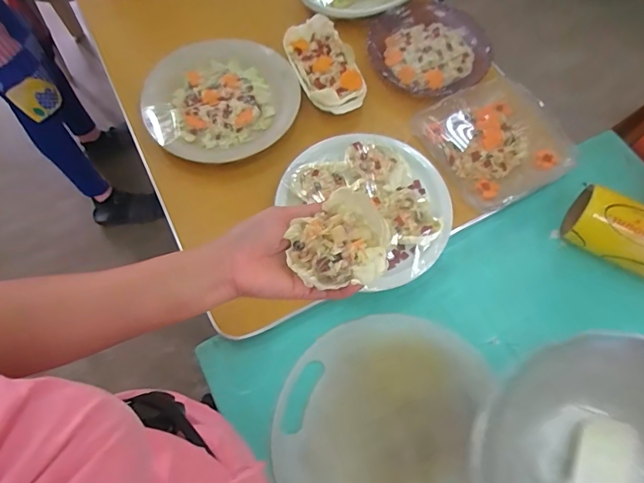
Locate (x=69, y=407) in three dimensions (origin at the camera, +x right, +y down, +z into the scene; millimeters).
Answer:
(-125, 82, 218)

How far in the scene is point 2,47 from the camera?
1070 mm

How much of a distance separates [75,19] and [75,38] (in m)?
0.182

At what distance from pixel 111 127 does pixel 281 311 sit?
1454mm

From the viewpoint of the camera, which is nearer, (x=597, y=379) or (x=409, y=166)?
(x=597, y=379)

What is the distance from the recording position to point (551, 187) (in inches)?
26.47

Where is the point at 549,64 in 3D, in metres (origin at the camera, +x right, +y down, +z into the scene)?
(0.992, -0.771, 1.833)

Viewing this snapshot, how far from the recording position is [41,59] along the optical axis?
1247 millimetres

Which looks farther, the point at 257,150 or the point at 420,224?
the point at 257,150

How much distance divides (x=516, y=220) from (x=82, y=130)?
154.4 cm

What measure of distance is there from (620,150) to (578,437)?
1.678 feet

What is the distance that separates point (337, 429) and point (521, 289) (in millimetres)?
330

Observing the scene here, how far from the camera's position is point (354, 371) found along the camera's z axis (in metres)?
0.567

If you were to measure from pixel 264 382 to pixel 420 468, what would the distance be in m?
0.223

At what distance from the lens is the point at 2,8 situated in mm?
1101

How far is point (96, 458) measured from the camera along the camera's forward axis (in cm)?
20.6

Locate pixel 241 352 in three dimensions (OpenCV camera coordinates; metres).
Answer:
(-0.109, 0.152, 0.593)

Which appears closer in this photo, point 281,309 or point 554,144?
point 281,309

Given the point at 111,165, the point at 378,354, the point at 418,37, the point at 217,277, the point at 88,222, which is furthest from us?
the point at 88,222

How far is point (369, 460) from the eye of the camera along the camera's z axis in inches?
20.74

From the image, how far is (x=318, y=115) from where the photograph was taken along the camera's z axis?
2.294 ft

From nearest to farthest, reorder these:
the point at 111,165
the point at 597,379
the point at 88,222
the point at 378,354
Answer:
the point at 597,379, the point at 378,354, the point at 111,165, the point at 88,222

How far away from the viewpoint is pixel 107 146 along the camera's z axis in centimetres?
166.0
